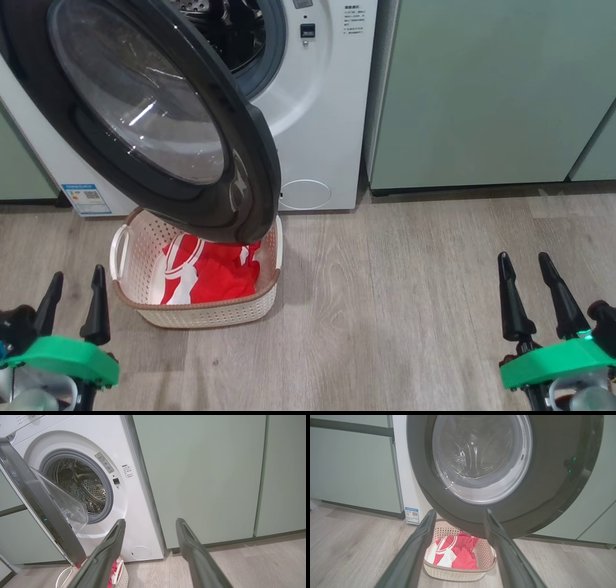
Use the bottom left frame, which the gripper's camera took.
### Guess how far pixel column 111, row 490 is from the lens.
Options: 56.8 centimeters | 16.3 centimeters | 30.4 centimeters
56.8 centimeters

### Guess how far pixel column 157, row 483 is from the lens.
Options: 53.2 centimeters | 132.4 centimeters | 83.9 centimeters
53.2 centimeters

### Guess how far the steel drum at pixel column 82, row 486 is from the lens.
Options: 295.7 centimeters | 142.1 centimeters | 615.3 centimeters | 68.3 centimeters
68.3 centimeters

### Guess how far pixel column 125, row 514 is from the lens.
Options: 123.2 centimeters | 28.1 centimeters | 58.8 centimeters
58.8 centimeters

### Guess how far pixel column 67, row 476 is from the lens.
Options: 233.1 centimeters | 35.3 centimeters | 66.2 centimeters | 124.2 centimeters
66.2 centimeters

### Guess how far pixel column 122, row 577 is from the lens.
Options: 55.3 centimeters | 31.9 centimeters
55.3 centimeters

